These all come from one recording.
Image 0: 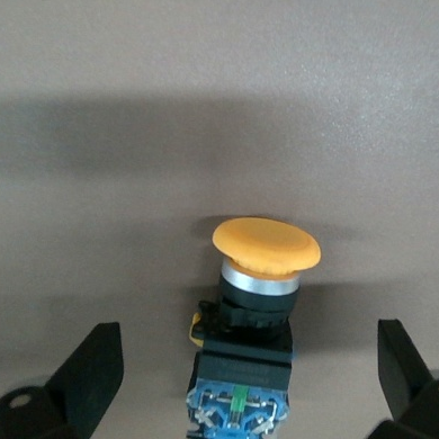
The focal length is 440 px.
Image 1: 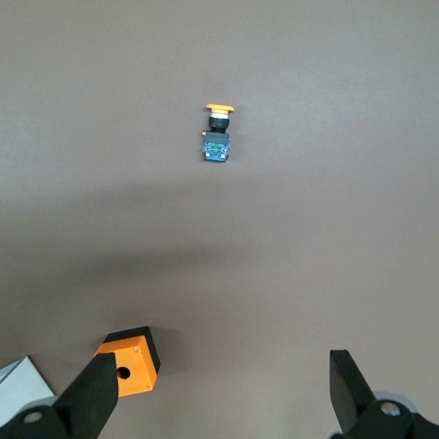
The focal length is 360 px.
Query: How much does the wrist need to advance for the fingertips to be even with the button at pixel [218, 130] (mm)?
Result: Counting only the direction the gripper points, the button at pixel [218, 130] is ahead of the jaw tips by 367 millimeters.
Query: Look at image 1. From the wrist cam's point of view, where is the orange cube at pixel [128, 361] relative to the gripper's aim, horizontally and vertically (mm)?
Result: For a straight-on approach to the orange cube at pixel [128, 361], shift the end effector 162 millimeters left and 183 millimeters down.
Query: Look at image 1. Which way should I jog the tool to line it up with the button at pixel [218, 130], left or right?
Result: Aligning the TCP with the button at pixel [218, 130] requires a shift to the left.
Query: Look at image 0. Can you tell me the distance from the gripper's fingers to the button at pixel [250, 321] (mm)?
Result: The distance separating the button at pixel [250, 321] from the fingertips is 11 millimeters.
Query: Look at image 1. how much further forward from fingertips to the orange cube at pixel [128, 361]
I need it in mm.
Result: Measured along the approach axis, the fingertips are short of the orange cube at pixel [128, 361] by 355 millimeters.
